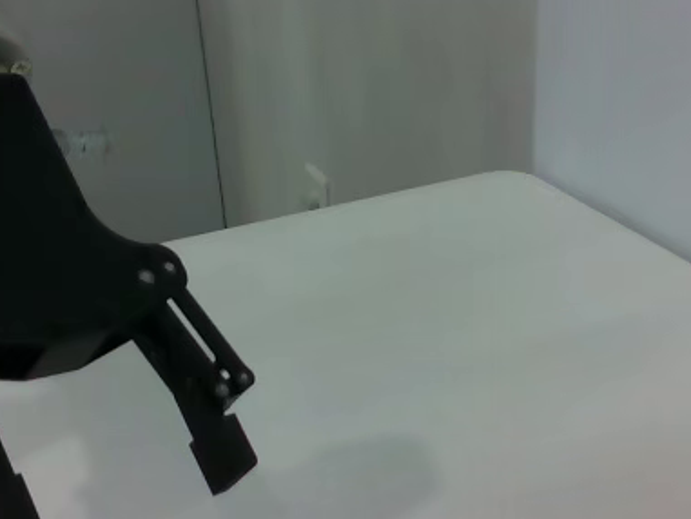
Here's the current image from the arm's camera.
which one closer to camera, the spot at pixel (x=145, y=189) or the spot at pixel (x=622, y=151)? the spot at pixel (x=622, y=151)
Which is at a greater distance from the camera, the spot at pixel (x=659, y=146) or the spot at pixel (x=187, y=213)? the spot at pixel (x=187, y=213)
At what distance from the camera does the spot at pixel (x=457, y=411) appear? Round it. roughly 56 cm
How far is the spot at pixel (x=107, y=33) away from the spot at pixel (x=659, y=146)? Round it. roughly 127 cm
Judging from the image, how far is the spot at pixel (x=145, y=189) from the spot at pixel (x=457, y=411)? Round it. roughly 147 cm
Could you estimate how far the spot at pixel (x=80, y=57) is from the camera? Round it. roughly 180 cm
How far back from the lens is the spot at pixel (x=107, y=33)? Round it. roughly 180 cm
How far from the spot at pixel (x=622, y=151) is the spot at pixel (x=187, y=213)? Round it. roughly 134 cm
